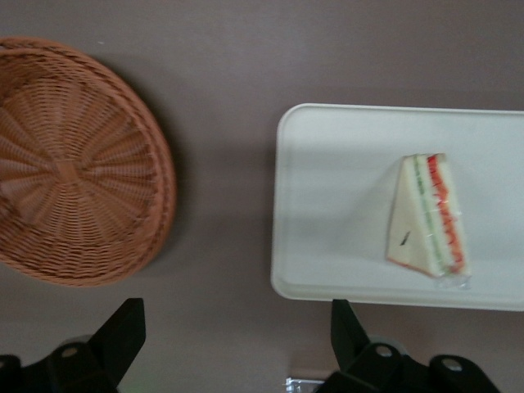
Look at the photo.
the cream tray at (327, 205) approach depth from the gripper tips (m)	0.250
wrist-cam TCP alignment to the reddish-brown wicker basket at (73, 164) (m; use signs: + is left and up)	(0.228, 0.058)
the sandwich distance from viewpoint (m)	0.344
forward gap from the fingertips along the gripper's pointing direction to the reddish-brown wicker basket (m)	0.250
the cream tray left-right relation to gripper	right
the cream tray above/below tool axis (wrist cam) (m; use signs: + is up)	0.005
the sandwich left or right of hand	right
